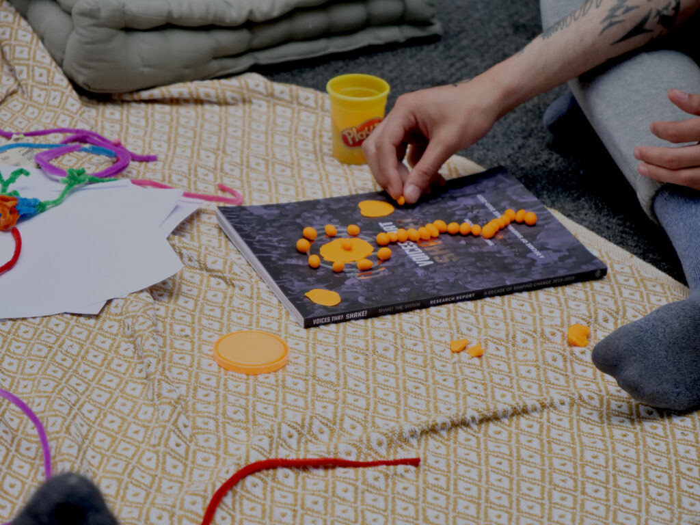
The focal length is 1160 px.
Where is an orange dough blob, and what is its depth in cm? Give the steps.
Location: (344, 253)
Endpoints: (319, 251), (374, 249)
Span in pixels = sqrt((374 - 319)^2 + (251 - 249)^2) = 55 px
Physical span ≈ 5.0 cm
Distance from the camera = focal length * physical span / span in pixels = 1160 * 5.0 / 55 = 105.5 cm
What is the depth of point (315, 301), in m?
1.010
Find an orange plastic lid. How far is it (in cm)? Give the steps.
Location: (251, 352)
Endpoints: (214, 350), (288, 353)
Span in pixels = sqrt((288 - 214)^2 + (353 - 350)^2) = 74 px
Physical span ≈ 6.2 cm
Distance from the camera = focal length * physical span / span in pixels = 1160 * 6.2 / 74 = 97.2 cm
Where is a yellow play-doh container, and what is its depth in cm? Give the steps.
Location: (355, 113)
Endpoints: (345, 163), (362, 74)
Span in pixels = sqrt((362 - 345)^2 + (163 - 74)^2) = 91 px
Physical span ≈ 9.5 cm
Distance from the camera = focal length * physical span / span in pixels = 1160 * 9.5 / 91 = 121.1 cm
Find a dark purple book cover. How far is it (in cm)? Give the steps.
Location: (410, 260)
Endpoints: (242, 252), (589, 252)
Span in pixels = 589 - 242 = 347 px
Physical span ≈ 32.1 cm
Distance from the camera = focal length * physical span / span in pixels = 1160 * 32.1 / 347 = 107.3 cm
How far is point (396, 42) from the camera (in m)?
1.573
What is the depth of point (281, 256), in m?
1.059
